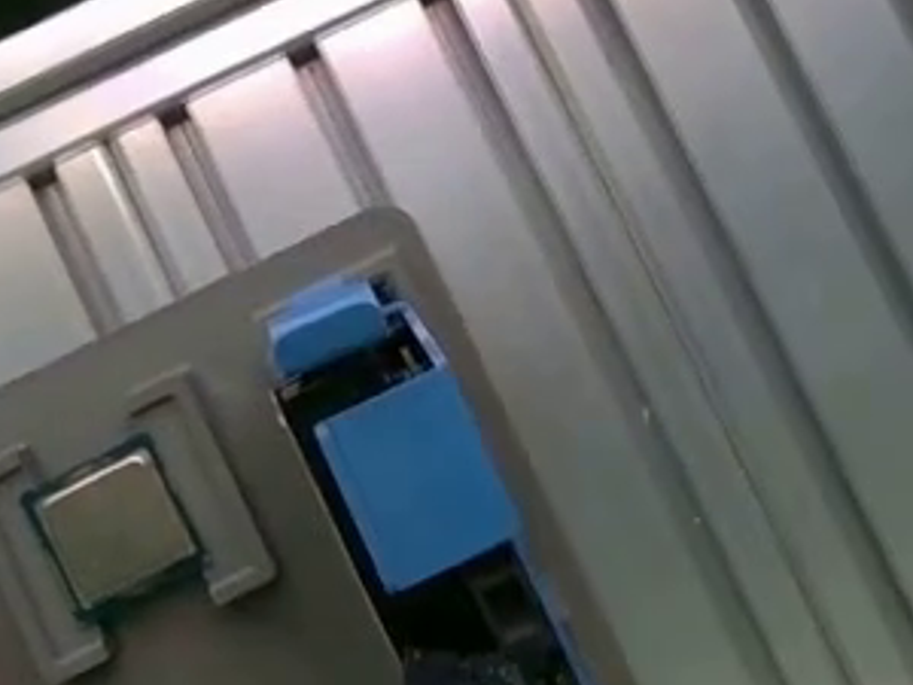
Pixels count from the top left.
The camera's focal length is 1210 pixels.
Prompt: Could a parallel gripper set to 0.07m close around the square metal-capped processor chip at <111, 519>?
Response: yes

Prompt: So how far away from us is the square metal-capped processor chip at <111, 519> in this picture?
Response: about 0.303m

